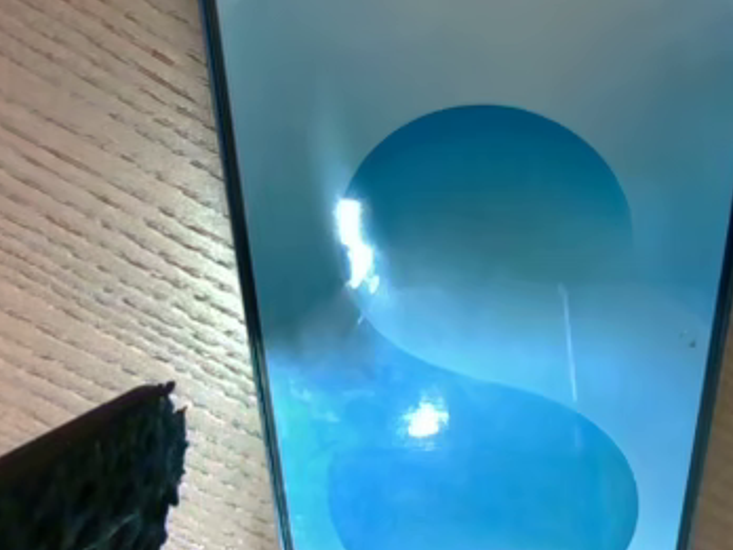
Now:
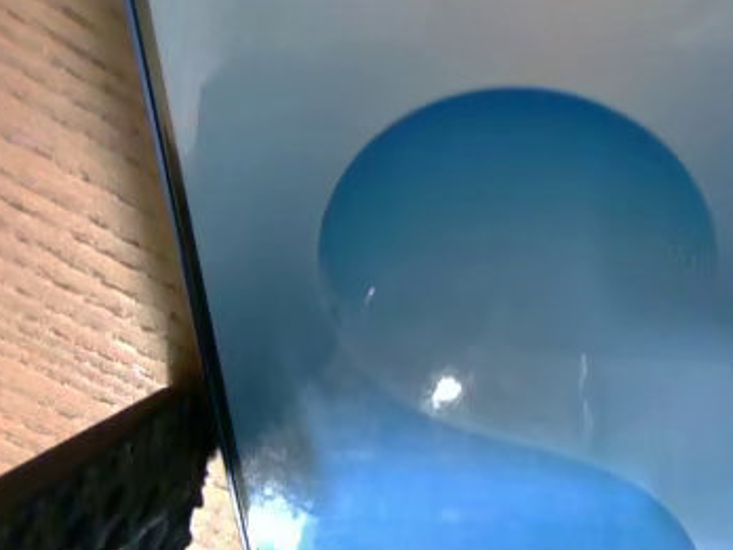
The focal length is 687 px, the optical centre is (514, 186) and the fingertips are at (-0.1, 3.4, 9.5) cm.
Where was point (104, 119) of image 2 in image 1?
[176, 130]
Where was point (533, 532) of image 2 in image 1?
[500, 456]
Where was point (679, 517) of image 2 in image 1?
[615, 441]
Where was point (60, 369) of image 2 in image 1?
[127, 333]
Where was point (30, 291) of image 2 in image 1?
[109, 268]
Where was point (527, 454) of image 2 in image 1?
[494, 390]
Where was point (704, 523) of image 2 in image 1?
[635, 445]
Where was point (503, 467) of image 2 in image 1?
[477, 403]
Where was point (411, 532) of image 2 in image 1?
[403, 457]
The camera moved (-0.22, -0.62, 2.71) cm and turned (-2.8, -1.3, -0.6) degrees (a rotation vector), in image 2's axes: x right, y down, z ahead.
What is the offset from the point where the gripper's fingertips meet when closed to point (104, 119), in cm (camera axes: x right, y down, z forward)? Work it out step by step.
In image 1: (176, 130)
Lens distortion: small
Without the rotation = (176, 130) rotated by (2.8, 1.3, 0.6) degrees = (194, 93)
Disparity in x = 194 − 104 = 90 px
Pixels from centre = 194 − 514 = -320 px
Depth = (focal length × move right − pixels from centre × move ahead) / disparity = (687 × (-0.22) − (-320) × 2.71) / 90 = (-151.14 − (-867.2)) / 90 = 716.06 / 90 = 8.0 cm
Right of the camera = (x − centre x) × depth / focal length = (104 − 514) × 8.0 / 687 = -4.8 cm
Down from the camera = (y − centre y) × depth / focal length = (119 − 186) × 8.0 / 687 = -0.8 cm
Offset = (right, down, depth) − fingertips = (-4.8, -0.8, 8.0) − (-0.1, 3.4, 9.5) = (-4.7, -4.2, -1.5) cm
If I closed now, would that point be between the fingertips? no
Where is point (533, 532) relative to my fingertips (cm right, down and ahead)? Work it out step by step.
In image 1: (500, 456)
Lens distortion: small
Without the rotation = (500, 456) rotated by (2.8, 1.3, 0.6) degrees = (513, 418)
Disparity in y = 418 − 532 = -114 px
Pixels from centre = 418 − 186 = 232 px
Depth = (focal length × move down − pixels from centre × move ahead) / disparity = (687 × (-0.62) − 232 × 2.71) / (-114) = (-425.94 − 628.72) / (-114) = -1054.66 / (-114) = 9.3 cm
Right of the camera = (x − centre x) × depth / focal length = (533 − 514) × 9.3 / 687 = 0.3 cm
Down from the camera = (y − centre y) × depth / focal length = (532 − 186) × 9.3 / 687 = 4.7 cm
Offset = (right, down, depth) − fingertips = (0.3, 4.7, 9.3) − (-0.1, 3.4, 9.5) = (0.4, 1.3, -0.2) cm
If I closed now, would that point be between the fingertips? maybe
